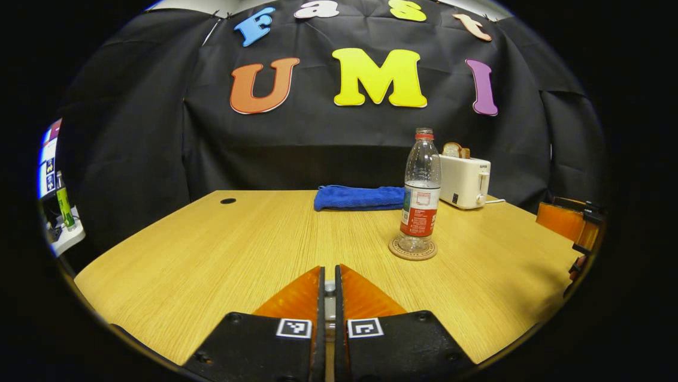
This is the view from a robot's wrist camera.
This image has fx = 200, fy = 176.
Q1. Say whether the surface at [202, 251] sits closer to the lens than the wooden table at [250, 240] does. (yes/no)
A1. yes

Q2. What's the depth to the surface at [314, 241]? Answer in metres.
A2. about 0.342 m

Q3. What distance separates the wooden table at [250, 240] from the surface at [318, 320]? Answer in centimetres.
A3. about 30.0 cm

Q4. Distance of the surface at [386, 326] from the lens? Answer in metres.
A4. about 0.063 m

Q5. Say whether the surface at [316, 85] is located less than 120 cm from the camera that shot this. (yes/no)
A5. yes

